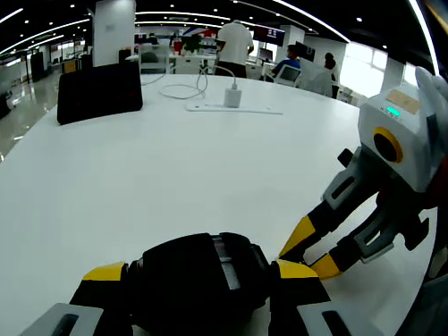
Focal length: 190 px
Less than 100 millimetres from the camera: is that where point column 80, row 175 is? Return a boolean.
False
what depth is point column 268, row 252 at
175 millimetres.
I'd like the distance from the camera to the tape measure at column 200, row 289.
68 millimetres.
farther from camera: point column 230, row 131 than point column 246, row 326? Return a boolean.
True
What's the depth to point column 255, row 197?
237 millimetres.
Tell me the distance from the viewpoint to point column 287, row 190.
259 millimetres.
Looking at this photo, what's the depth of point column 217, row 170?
270 millimetres.
